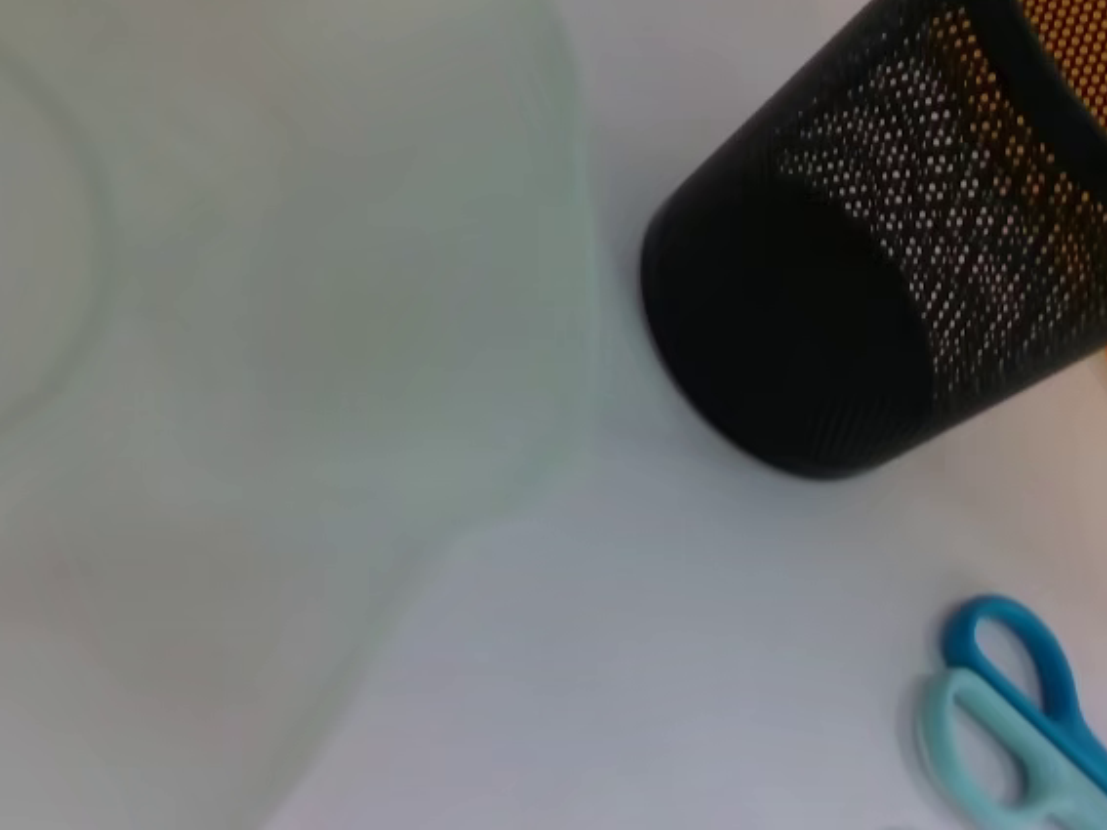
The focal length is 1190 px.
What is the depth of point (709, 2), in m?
0.316
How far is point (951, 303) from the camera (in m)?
0.211
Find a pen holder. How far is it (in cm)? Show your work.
Location: (930, 245)
Endpoints: (819, 52), (1105, 346)
Apparent size = sqrt((1105 - 819)**2 + (346 - 52)**2) = 410 px
Actual size ~ 7.5 cm
Depth = focal length * actual size / apparent size = 1190 * 7.5 / 410 = 21.8 cm
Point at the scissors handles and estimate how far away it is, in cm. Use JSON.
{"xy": [1008, 715], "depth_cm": 24.9}
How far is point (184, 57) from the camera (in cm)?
21.6
